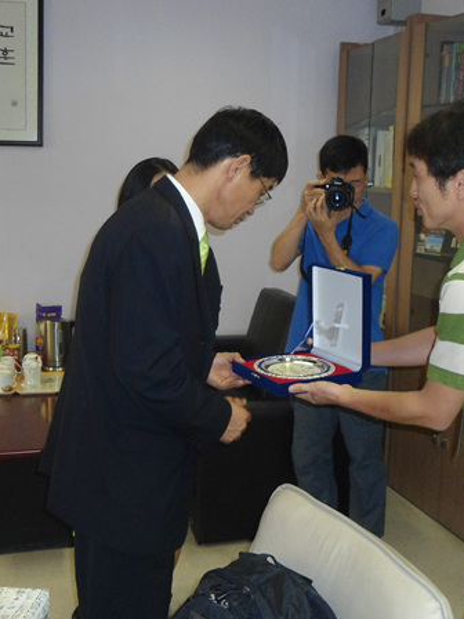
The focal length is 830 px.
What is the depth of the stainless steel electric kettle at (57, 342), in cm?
445.0
